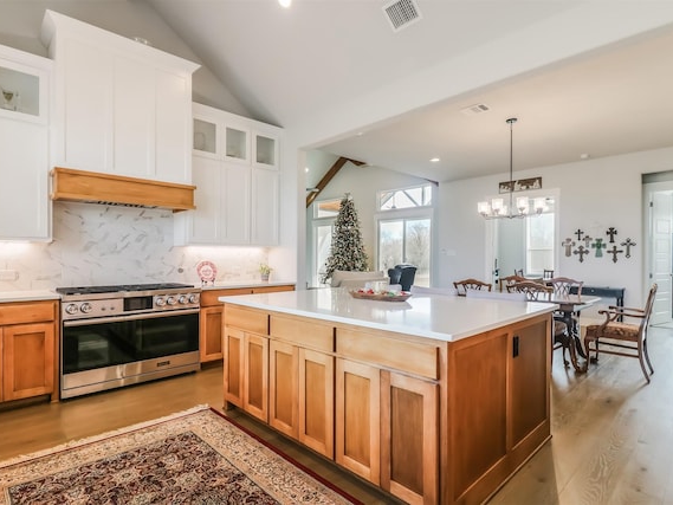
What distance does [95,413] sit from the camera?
115 inches

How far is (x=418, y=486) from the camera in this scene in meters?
1.71

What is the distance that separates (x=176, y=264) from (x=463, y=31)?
3748mm

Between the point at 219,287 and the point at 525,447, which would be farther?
the point at 219,287

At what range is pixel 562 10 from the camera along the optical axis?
102 inches

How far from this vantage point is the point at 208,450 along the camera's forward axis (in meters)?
2.34

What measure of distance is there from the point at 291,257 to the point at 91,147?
2486mm

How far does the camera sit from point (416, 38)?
10.6ft

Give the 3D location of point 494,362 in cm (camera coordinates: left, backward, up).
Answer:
(-79, -191, -55)

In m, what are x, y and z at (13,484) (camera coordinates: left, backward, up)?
(1.69, -1.99, -1.21)

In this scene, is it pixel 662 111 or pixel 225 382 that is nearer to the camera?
pixel 225 382

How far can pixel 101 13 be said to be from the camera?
13.3 feet

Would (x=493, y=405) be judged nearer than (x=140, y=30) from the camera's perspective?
Yes

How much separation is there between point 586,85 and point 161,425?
16.1 ft

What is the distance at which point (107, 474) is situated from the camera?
208 cm

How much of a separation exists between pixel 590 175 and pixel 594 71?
11.6ft

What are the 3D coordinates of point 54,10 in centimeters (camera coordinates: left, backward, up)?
(277, -375, 238)

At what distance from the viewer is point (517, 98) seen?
166 inches

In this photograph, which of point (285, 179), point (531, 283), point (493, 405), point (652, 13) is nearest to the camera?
point (493, 405)

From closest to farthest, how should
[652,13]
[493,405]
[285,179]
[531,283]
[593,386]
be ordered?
1. [493,405]
2. [652,13]
3. [593,386]
4. [531,283]
5. [285,179]

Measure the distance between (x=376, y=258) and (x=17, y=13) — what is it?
7843mm

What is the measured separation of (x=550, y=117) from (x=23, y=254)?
5.91 metres

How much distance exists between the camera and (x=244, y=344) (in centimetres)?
274
